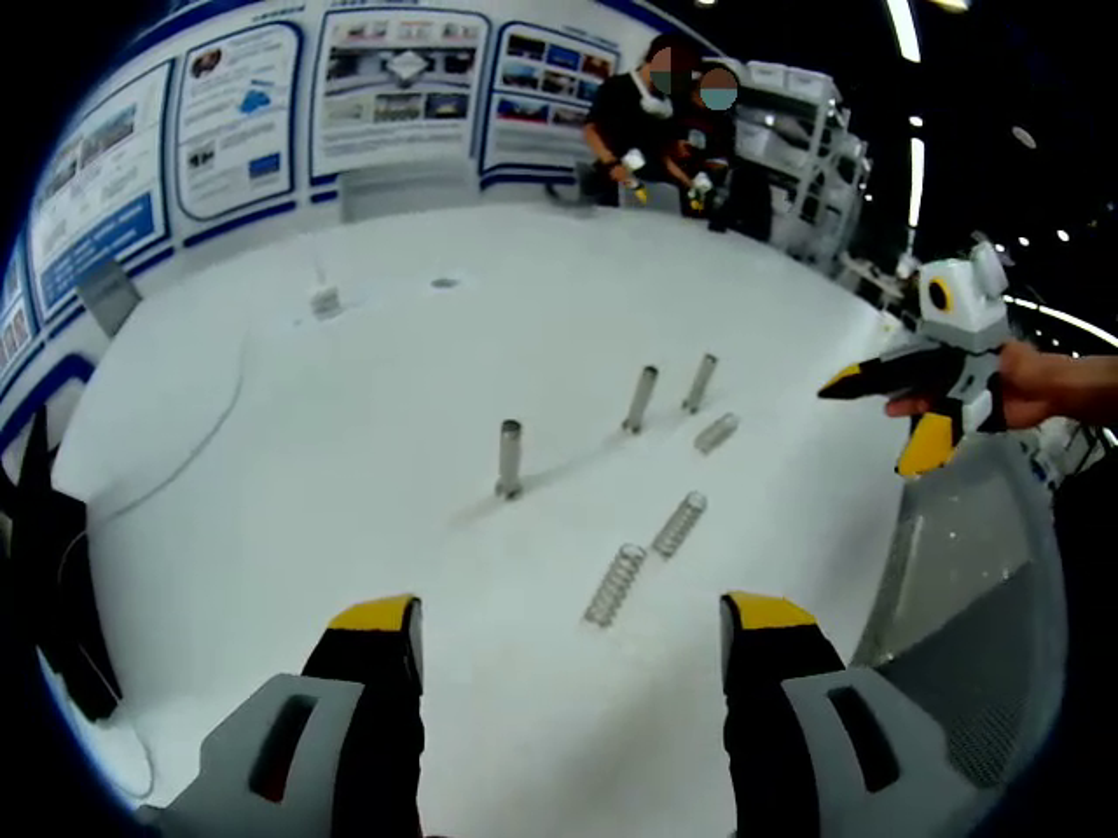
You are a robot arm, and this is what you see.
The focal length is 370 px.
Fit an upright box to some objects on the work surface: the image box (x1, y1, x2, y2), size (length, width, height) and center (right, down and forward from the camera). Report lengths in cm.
- metal cylindrical rod: [496, 421, 522, 499]; [1.4, 1.0, 5.8]; [-2.8, 2.7, 21.6] cm

